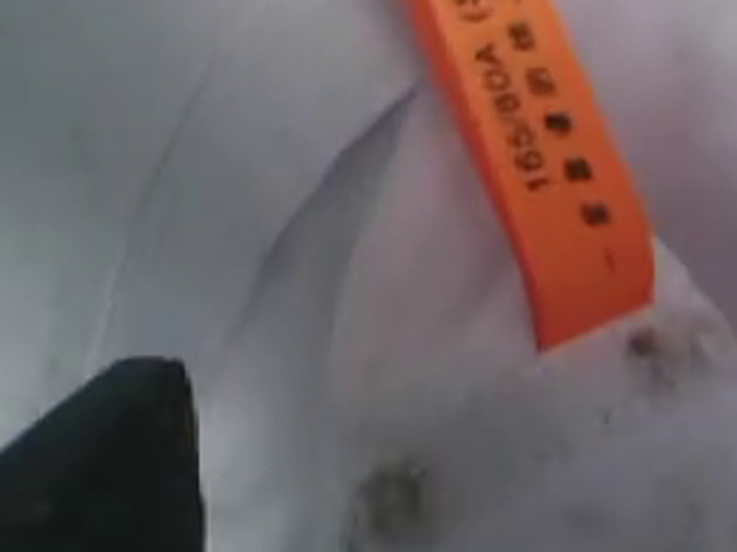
Estimate the distance that separates the spot at pixel (658, 348) and the spot at pixel (698, 362). [millimeters] No need to be exact. Return JSON.
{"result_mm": 4}
Report the point-to-point distance between the spot at pixel (226, 149) and the spot at pixel (334, 379). [millimeters] No need to be exact. Return JSON.
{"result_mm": 32}
Checking: how far is the spot at pixel (604, 75) from my camera right now, in millimeters? No need to be exact. Return JSON.
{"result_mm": 164}
Which is closer: the spot at pixel (226, 149), the spot at pixel (698, 362)? Return JSON.
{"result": "spot at pixel (698, 362)"}
Nearer to camera: the spot at pixel (135, 513), or the spot at pixel (465, 41)? Return JSON.
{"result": "spot at pixel (135, 513)"}
What's the range from the camera to the spot at pixel (334, 379), in millimeters? No need to be exact. Return JSON.
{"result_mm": 146}
Is the spot at pixel (658, 348) less than 300 millimeters away from where the picture was taken? Return JSON.
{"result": true}
Please give distance of the spot at pixel (135, 513) from the spot at pixel (465, 41). [millimeters] No need to be exact. Return JSON.
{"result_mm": 51}
